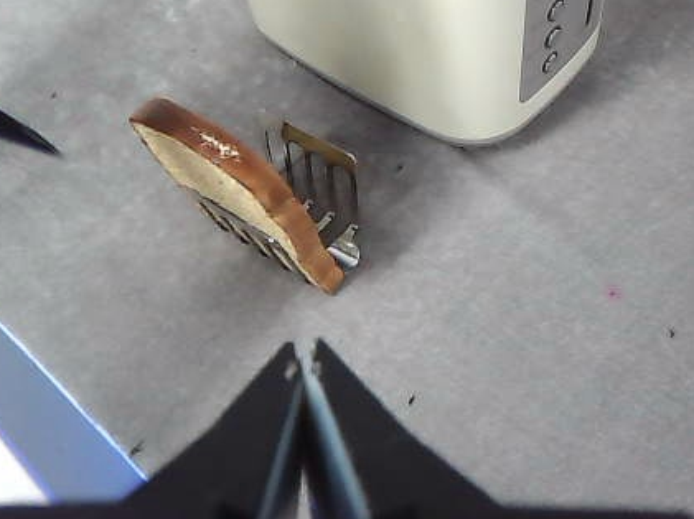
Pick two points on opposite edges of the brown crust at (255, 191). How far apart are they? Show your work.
Physical size ≈ 13.7 cm
Endpoints: (150, 101), (334, 259)
Size in pixels = √((334 - 150)² + (259 - 101)²) = 243 px
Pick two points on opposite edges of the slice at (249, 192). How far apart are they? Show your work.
Physical size ≈ 12.7 cm
Endpoints: (139, 109), (327, 251)
Size in pixels = √((327 - 139)² + (251 - 109)²) = 236 px
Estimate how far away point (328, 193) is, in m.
0.501
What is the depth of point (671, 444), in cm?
38.1
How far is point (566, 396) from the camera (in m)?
0.404
